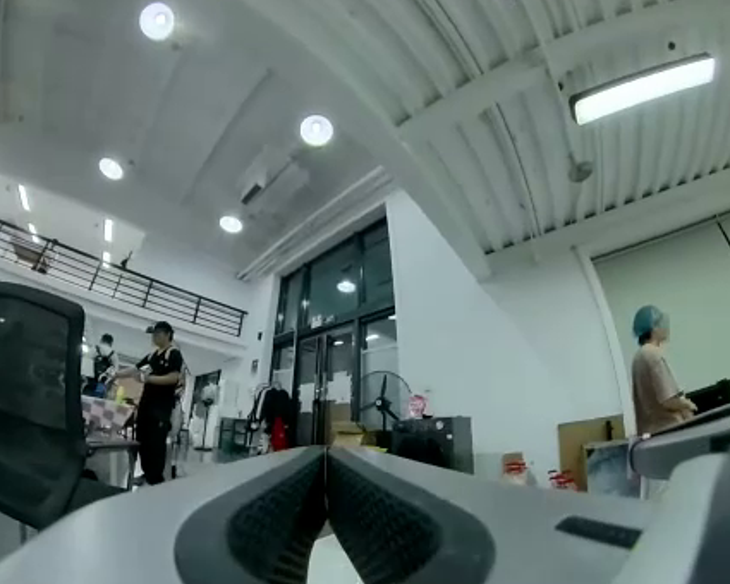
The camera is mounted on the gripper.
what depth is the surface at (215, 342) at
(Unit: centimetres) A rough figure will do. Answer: 575 cm.
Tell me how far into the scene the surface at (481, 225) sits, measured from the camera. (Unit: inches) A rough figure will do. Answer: 107 in.
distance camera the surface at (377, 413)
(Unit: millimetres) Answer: 3626 mm.
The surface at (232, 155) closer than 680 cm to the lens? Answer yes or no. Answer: Yes.
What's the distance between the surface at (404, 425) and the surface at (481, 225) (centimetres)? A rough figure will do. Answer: 218 cm.
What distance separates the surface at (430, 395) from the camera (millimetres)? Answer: 2987 mm.
